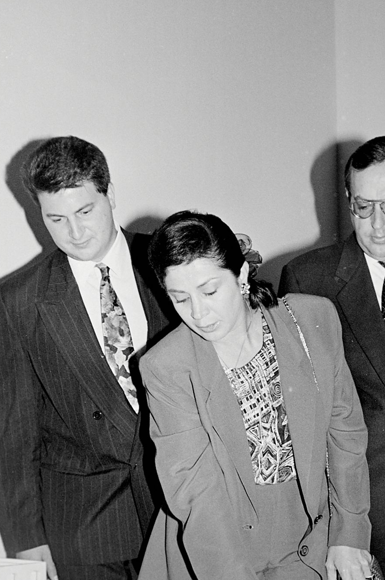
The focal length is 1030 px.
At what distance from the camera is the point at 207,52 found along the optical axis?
3.79 metres

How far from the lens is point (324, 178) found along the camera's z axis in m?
4.55

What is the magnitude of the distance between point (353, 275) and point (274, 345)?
1.62 feet

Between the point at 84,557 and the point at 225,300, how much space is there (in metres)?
0.84

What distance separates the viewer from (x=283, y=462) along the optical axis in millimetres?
1802

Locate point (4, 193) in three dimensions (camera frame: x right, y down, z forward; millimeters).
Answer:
(-511, -260, 2830)

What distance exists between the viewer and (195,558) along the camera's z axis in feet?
5.60

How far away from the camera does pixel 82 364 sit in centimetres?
225

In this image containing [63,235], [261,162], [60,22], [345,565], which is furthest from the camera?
[261,162]

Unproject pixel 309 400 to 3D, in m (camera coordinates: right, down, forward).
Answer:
(0.21, 0.20, 1.82)

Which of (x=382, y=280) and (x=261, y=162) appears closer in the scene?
(x=382, y=280)

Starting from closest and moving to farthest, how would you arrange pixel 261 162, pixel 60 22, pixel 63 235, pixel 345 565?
pixel 345 565
pixel 63 235
pixel 60 22
pixel 261 162

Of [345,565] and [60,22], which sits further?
[60,22]

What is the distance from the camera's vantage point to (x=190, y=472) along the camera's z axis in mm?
1736

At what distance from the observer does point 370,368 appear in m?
2.21

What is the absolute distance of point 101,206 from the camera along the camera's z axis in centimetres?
220

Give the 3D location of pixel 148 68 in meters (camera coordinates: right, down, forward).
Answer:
(-0.14, -0.73, 3.46)

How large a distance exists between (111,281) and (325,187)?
243 centimetres

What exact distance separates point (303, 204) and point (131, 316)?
7.26 ft

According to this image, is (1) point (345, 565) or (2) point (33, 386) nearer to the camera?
(1) point (345, 565)

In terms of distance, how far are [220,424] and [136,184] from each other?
5.69ft

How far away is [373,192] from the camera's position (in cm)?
220

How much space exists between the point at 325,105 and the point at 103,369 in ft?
8.65
